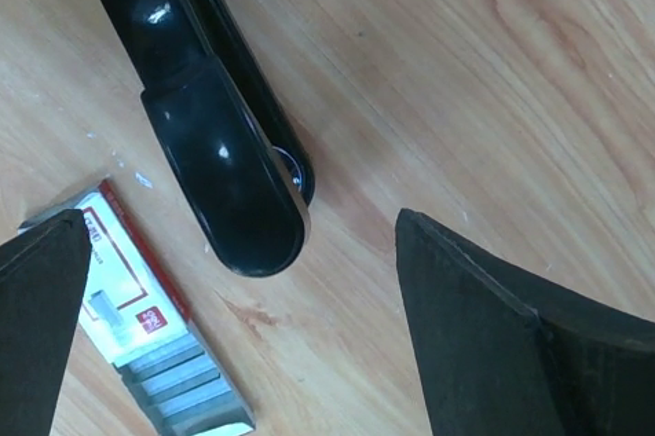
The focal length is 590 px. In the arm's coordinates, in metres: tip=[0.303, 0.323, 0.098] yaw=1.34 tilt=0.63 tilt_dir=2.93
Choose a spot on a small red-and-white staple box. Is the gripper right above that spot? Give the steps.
Small red-and-white staple box: at (147, 333)
Going straight down, the gripper lands at: (221, 201)
Error right in the picture ≈ -0.034 m
Error up in the picture ≈ -0.077 m
Picture right, in the arm's axes = (cos(yaw), sin(yaw)) = (cos(1.34), sin(1.34)) = (0.229, 0.973)
Picture up, in the arm's axes = (-sin(yaw), cos(yaw)) = (-0.973, 0.229)
Move = error right * picture right + error up * picture up = -0.034 * (0.229, 0.973) + (-0.077) * (-0.973, 0.229) = (0.067, -0.051) m
Goal = tip + move = (0.303, 0.323) + (0.067, -0.051) = (0.370, 0.272) m
Length of the move = sqrt(0.067^2 + (-0.051)^2) = 0.084 m
Lined up (within 0.02 m)? 0.084 >= 0.02, so no
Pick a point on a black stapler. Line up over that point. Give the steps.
Black stapler: at (201, 98)
Going straight down, the gripper lands at: (221, 201)
Error right in the picture ≈ -0.005 m
Error up in the picture ≈ 0.027 m
Picture right, in the arm's axes = (cos(yaw), sin(yaw)) = (cos(1.34), sin(1.34)) = (0.229, 0.973)
Picture up, in the arm's axes = (-sin(yaw), cos(yaw)) = (-0.973, 0.229)
Move = error right * picture right + error up * picture up = -0.005 * (0.229, 0.973) + 0.027 * (-0.973, 0.229) = (-0.027, 0.001) m
Goal = tip + move = (0.303, 0.323) + (-0.027, 0.001) = (0.276, 0.324) m
Length of the move = sqrt((-0.027)^2 + 0.001^2) = 0.027 m
Lined up to begin with (within 0.02 m)? 0.027 >= 0.02, so no
